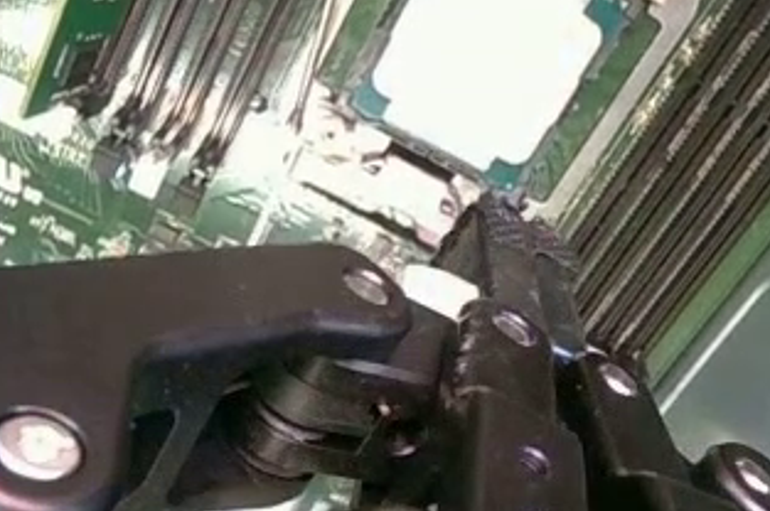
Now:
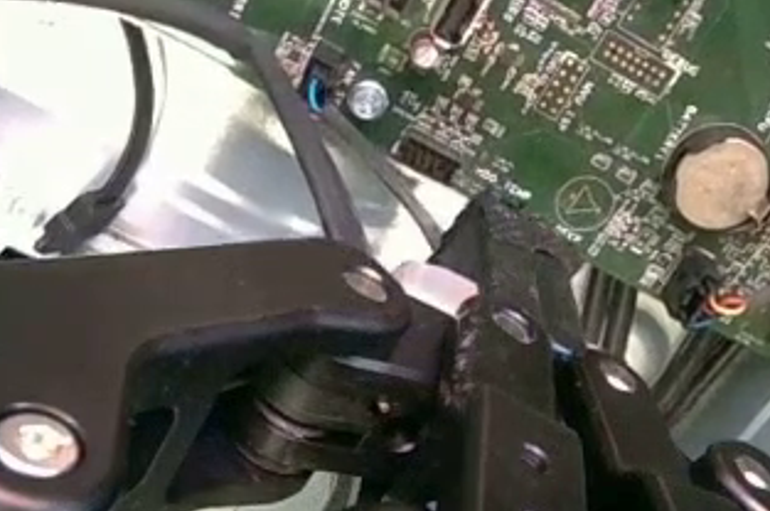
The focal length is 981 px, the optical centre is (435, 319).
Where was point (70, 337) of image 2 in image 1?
on the gripper
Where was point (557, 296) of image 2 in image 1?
on the gripper
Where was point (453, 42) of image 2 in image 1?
hidden
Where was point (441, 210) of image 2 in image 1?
hidden
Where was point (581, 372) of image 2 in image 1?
on the gripper
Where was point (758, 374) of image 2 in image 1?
out of view
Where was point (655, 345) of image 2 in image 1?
out of view
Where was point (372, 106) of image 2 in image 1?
hidden
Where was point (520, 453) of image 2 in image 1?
on the gripper
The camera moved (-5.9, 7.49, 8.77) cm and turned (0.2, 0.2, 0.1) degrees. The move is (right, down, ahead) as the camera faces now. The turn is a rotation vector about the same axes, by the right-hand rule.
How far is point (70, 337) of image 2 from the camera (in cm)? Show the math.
In image 1: it moves with the camera, so can't triangulate
Depth by eye: about 8.1 cm
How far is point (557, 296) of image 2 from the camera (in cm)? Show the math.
In image 1: it moves with the camera, so can't triangulate
Depth by eye: about 14.6 cm
